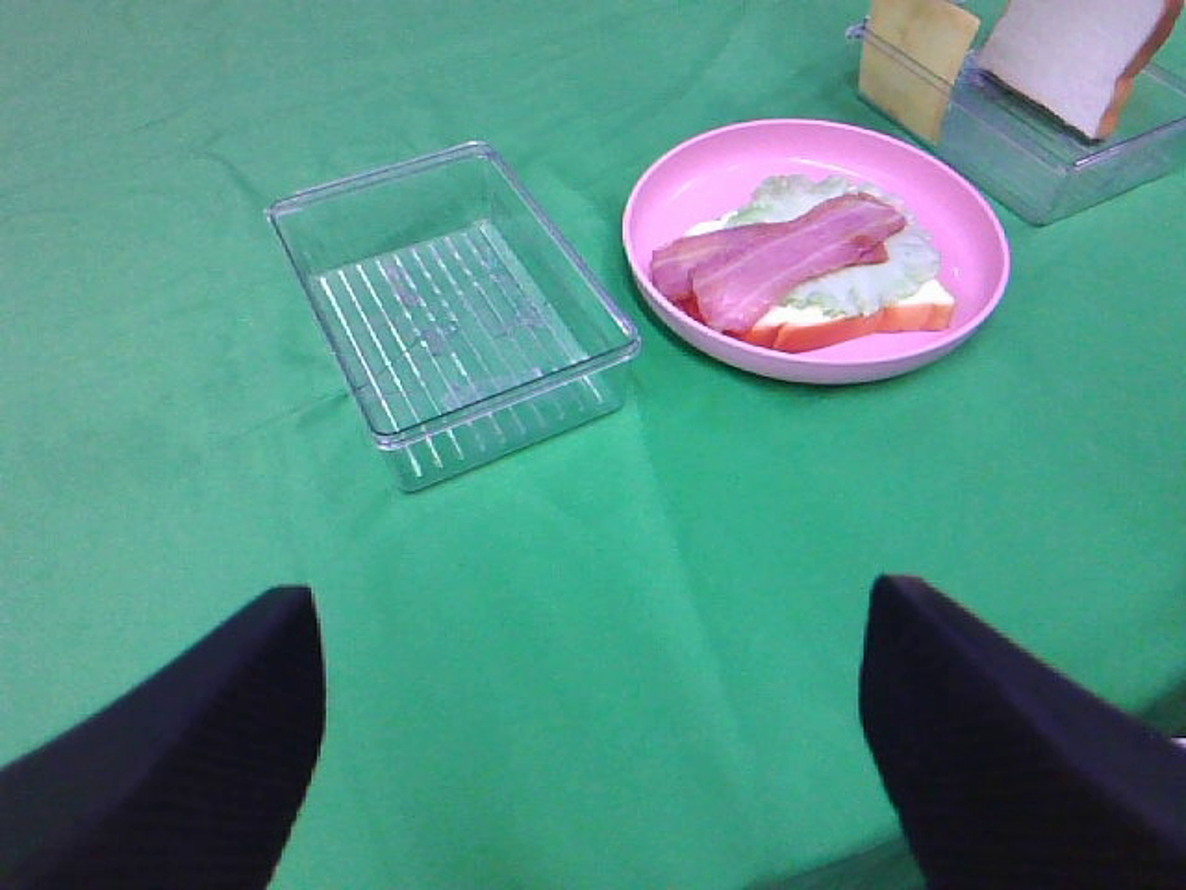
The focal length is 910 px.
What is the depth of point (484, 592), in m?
0.40
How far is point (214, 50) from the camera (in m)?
0.71
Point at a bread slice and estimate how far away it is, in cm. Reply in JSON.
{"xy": [1072, 56], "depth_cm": 61.0}
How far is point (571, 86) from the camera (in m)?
0.67
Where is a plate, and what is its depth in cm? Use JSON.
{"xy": [710, 175], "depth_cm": 57.4}
